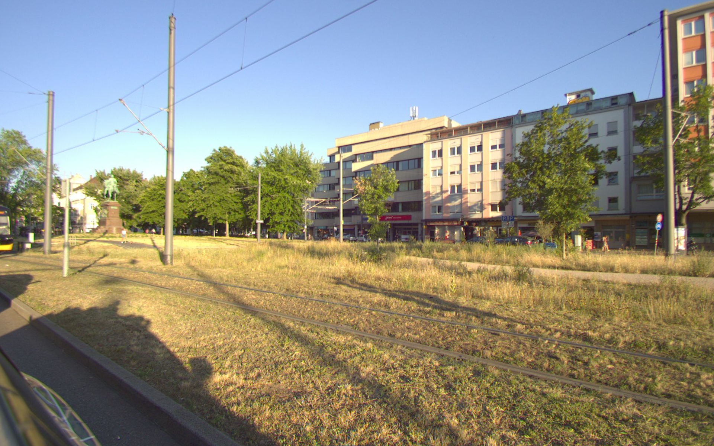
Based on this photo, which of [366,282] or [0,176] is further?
[0,176]

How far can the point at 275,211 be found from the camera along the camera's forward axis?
60926 mm

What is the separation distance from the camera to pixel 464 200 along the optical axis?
56.5 m

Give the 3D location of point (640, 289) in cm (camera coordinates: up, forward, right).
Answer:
(-175, 981, 764)

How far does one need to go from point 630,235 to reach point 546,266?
117 ft

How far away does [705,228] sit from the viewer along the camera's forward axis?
128 feet

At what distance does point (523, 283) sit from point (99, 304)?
1088 cm

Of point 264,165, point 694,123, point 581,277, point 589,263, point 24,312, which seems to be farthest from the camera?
point 264,165

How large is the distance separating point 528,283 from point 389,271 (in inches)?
217

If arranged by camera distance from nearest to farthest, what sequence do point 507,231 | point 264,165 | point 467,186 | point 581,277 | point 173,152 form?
1. point 581,277
2. point 173,152
3. point 507,231
4. point 467,186
5. point 264,165

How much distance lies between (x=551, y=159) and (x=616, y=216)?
1128 cm

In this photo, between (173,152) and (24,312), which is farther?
(173,152)

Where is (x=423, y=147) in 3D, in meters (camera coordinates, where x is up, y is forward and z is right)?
(11.96, 61.48, 11.90)

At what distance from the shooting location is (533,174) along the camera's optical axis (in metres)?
42.4

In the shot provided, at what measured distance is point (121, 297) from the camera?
7998 mm

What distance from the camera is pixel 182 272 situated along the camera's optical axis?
566 inches

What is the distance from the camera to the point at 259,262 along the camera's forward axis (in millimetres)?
18754

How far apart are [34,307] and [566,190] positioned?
1824 centimetres

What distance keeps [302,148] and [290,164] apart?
3.39m

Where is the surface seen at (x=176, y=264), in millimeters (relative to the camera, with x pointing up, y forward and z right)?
(-2045, 18114, -8527)

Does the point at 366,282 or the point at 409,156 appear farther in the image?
the point at 409,156

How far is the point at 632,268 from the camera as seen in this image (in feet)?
45.5

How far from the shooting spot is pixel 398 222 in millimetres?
70898
